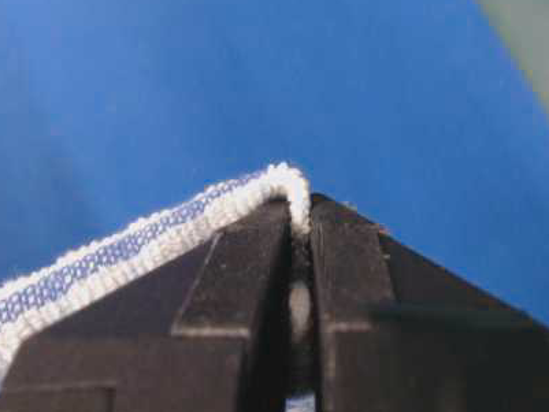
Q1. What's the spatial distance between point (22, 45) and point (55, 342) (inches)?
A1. 11.8 inches

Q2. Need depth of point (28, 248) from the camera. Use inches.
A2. 12.6 inches

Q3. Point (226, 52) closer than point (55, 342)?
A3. no

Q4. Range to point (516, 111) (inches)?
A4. 14.4 inches

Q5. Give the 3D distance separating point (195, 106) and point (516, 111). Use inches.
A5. 5.2 inches

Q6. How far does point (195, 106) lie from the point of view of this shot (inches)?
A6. 14.0 inches

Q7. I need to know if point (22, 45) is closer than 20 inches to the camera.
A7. yes

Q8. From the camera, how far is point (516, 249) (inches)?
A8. 13.1 inches

